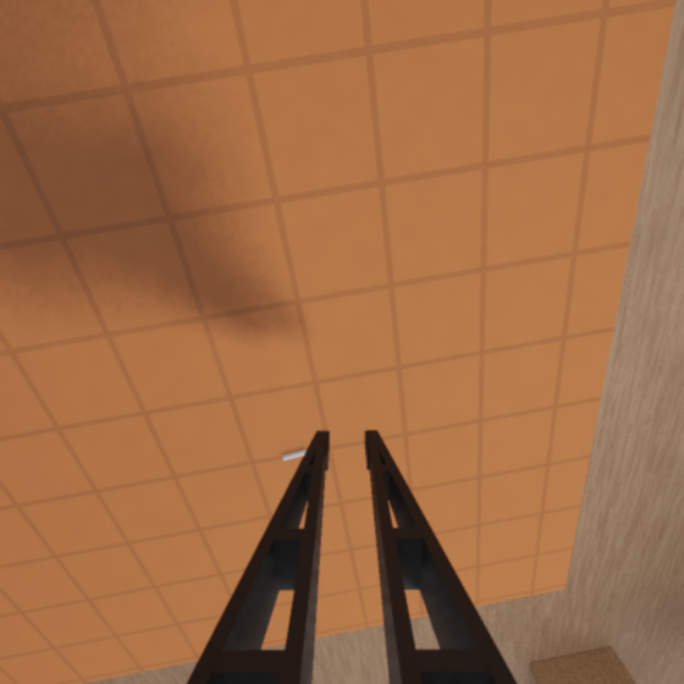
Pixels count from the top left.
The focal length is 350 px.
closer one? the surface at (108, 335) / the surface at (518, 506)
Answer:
the surface at (108, 335)
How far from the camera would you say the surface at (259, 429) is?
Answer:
7.4 inches
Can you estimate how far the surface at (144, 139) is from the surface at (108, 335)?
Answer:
3.3 inches
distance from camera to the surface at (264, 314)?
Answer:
6.4 inches
